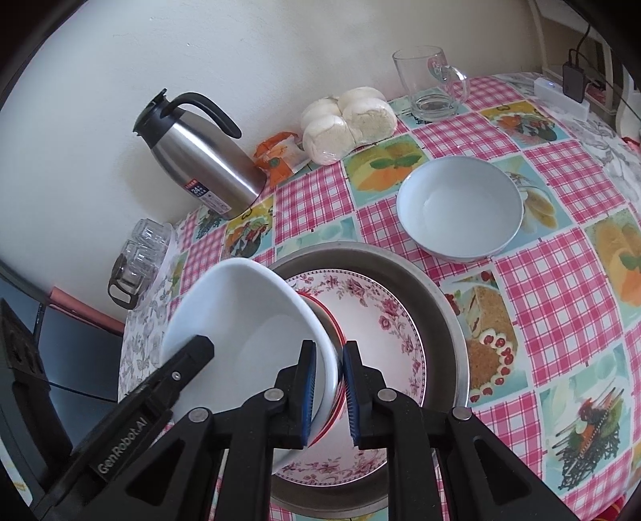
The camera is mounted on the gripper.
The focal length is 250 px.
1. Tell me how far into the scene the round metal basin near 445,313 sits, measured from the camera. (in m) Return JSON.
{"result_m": 0.152}
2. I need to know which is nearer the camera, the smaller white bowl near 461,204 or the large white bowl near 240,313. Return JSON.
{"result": "large white bowl"}
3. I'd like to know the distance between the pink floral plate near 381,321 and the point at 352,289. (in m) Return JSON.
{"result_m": 0.037}
